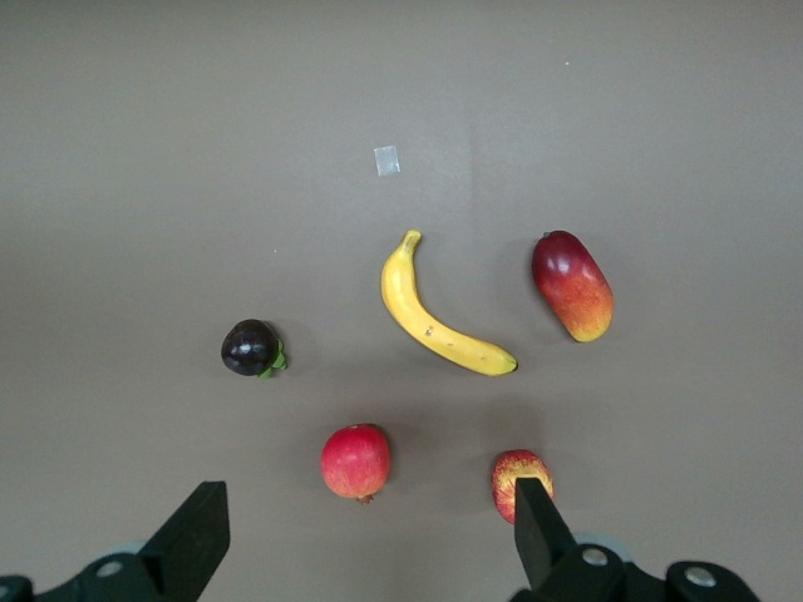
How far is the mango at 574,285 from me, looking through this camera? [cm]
48.2
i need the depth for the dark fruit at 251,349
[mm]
520
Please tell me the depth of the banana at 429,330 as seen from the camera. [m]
0.516
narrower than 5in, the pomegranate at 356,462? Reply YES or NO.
YES
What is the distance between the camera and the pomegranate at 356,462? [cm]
51.4
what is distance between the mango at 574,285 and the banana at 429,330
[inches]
6.0
